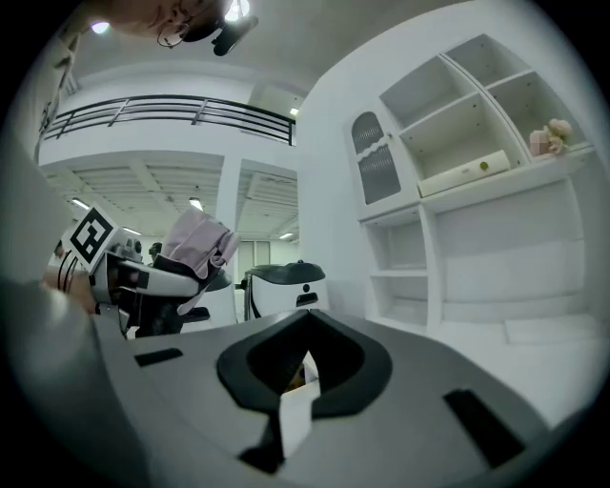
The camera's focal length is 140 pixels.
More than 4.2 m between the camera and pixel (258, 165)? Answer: No
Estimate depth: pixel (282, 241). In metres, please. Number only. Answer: 5.68
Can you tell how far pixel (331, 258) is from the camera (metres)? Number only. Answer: 1.25
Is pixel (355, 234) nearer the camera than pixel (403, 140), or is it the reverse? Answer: pixel (403, 140)
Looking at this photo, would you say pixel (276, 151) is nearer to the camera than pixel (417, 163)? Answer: No
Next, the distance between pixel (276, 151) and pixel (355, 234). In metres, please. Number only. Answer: 1.61
